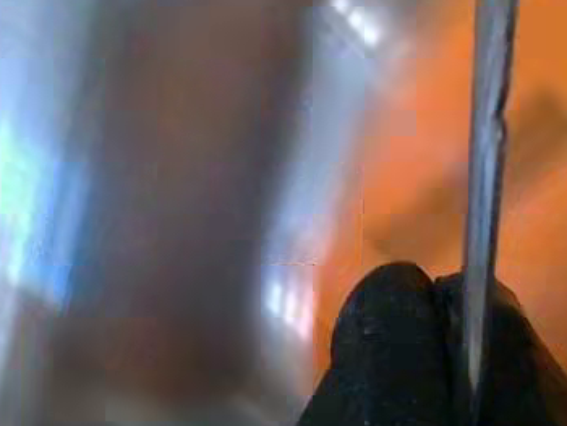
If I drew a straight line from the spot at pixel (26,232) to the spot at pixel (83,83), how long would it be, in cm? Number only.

8.0

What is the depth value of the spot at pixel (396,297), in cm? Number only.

7.7

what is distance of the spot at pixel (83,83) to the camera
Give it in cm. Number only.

33.4

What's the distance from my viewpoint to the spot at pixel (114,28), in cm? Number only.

33.6

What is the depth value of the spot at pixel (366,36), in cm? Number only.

37.4

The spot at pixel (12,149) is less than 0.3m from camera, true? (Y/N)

N

